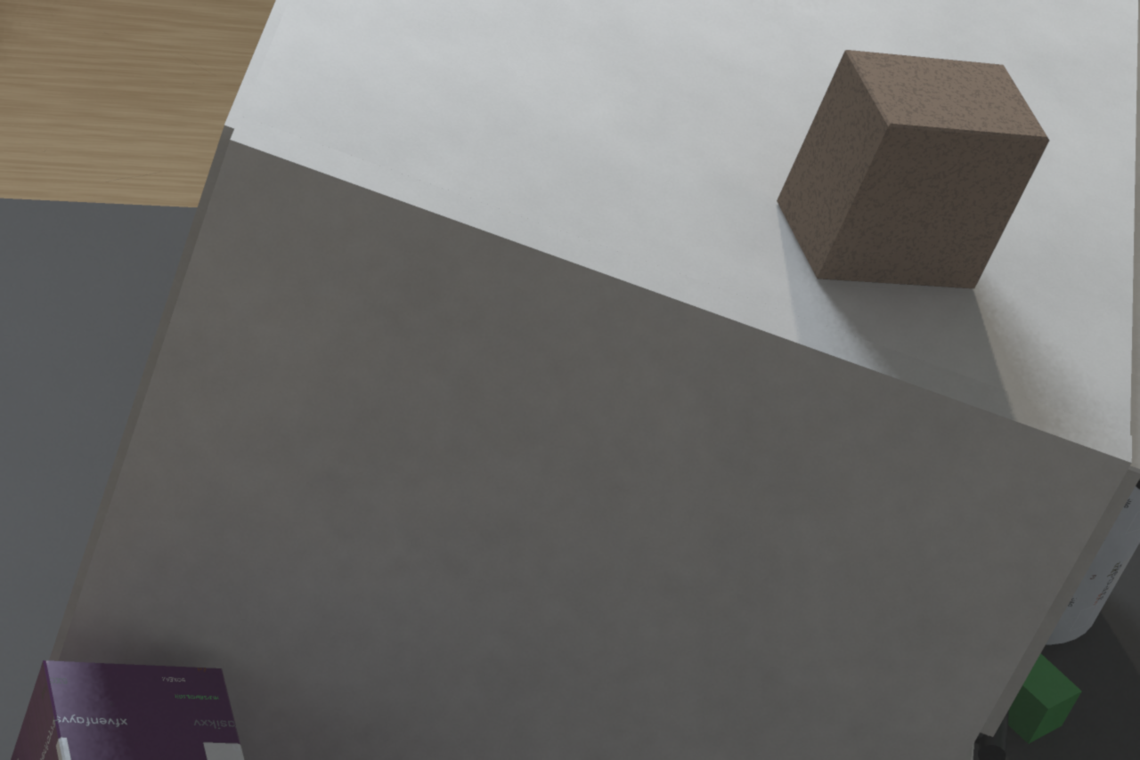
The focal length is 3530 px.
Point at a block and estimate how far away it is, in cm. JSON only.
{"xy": [1042, 701], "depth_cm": 150.1}
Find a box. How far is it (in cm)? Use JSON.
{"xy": [911, 170], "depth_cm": 114.2}
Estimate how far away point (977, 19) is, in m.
1.332
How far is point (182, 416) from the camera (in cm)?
118.5
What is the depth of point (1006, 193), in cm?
116.2
